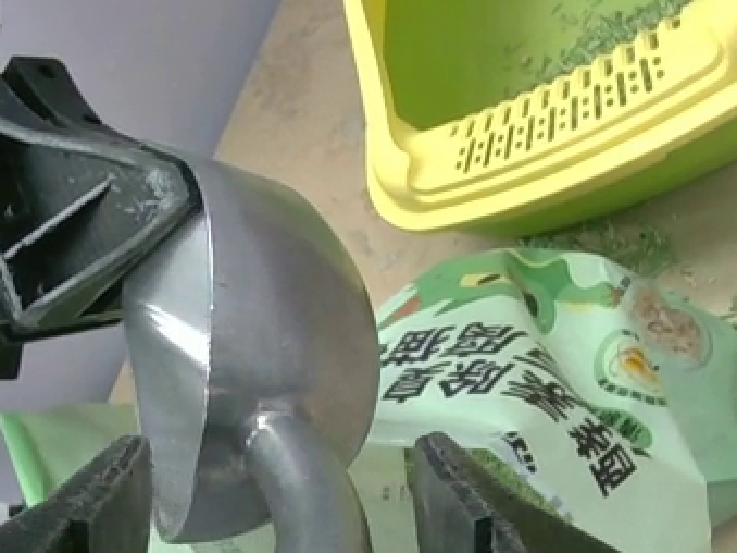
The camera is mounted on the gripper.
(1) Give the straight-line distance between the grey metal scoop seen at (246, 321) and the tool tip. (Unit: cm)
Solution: 7.2 cm
